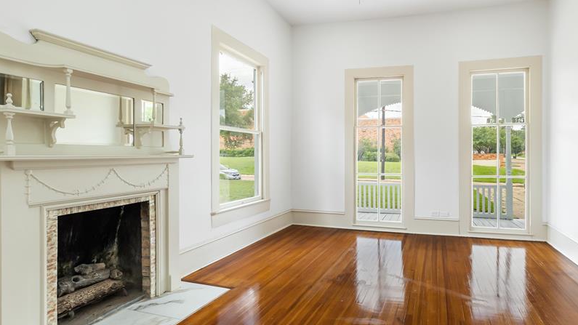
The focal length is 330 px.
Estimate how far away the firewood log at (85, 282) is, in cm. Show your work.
Endpoints: (57, 289), (109, 269)
Actual size ≈ 39.6 cm
Size in pixels = sqrt((109 - 57)^2 + (289 - 269)^2) = 56 px
Distance = focal length * actual size / size in pixels = 330 * 39.6 / 56 = 233.4 cm
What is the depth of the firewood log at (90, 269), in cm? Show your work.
Endpoints: (74, 269), (106, 267)
Actual size ≈ 23.3 cm
Size in pixels = sqrt((106 - 74)^2 + (269 - 267)^2) = 32 px
Distance = focal length * actual size / size in pixels = 330 * 23.3 / 32 = 240.3 cm
